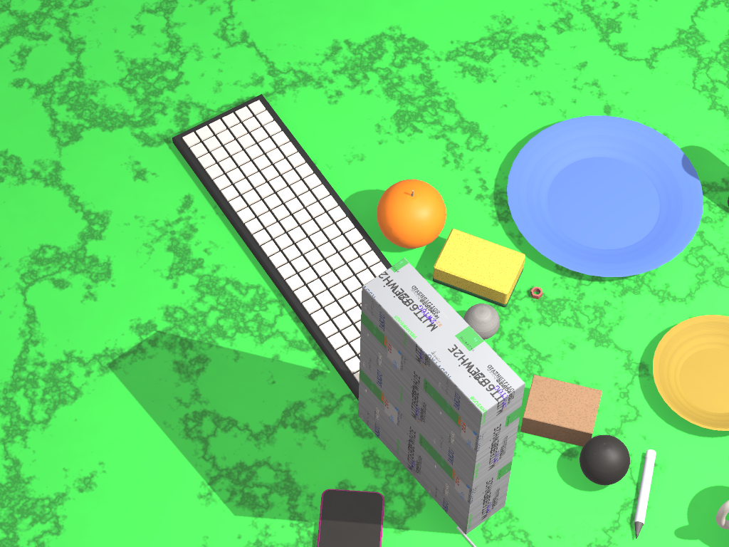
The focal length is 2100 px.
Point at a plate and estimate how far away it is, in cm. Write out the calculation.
Position in the image: (605, 196)
Opposite edges: (507, 196), (703, 196)
Span in the image = 703 - 507 = 196 px
Actual span ≈ 23.9 cm
Depth = focal length · actual span / span in the image = 2100 · 23.9 / 196 = 256.1 cm
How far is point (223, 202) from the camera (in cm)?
256.8
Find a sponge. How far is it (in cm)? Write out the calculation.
Position in the image: (478, 268)
Opposite edges: (440, 253), (517, 281)
Span in the image = √((517 - 440)² + (281 - 253)²) = 82 px
Actual span ≈ 9.9 cm
Depth = focal length · actual span / span in the image = 2100 · 9.9 / 82 = 253.5 cm
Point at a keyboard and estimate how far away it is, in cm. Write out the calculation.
Position in the image: (289, 223)
Opposite edges: (264, 270), (348, 209)
Span in the image = √((348 - 264)² + (270 - 209)²) = 104 px
Actual span ≈ 13.3 cm
Depth = focal length · actual span / span in the image = 2100 · 13.3 / 104 = 268.6 cm
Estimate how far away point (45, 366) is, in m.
2.456
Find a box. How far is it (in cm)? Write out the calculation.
Position in the image: (561, 411)
Opposite edges: (554, 439), (567, 383)
Span in the image = √((567 - 554)² + (439 - 383)²) = 57 px
Actual span ≈ 6.7 cm
Depth = focal length · actual span / span in the image = 2100 · 6.7 / 57 = 246.8 cm
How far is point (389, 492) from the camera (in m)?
2.375
